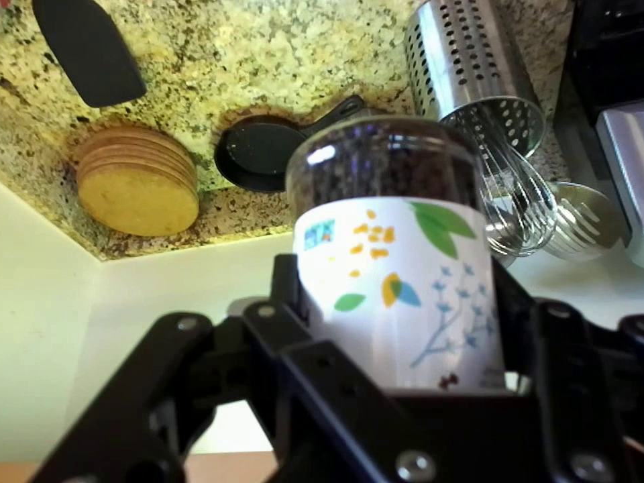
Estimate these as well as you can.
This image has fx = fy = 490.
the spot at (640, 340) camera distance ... 0.117 meters
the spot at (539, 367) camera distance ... 0.099 meters
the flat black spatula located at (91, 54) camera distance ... 0.610 meters
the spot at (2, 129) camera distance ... 0.674 meters
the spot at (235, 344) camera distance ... 0.117 meters
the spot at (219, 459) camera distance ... 0.324 meters
